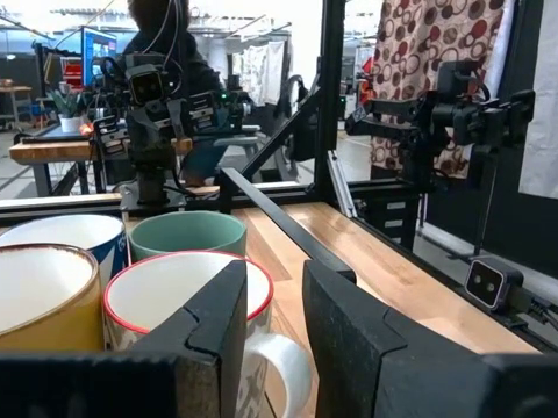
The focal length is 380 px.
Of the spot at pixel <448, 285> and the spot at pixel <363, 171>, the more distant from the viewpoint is the spot at pixel <363, 171>.
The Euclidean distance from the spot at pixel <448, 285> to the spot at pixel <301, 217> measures 299 mm.
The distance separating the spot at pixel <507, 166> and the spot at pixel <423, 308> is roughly 2254 mm.
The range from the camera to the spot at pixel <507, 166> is 2339 mm.
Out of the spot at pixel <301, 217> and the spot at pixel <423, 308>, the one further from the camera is the spot at pixel <301, 217>.
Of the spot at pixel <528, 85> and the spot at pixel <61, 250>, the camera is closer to the spot at pixel <61, 250>.
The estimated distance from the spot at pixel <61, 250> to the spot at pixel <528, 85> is 2545 mm.
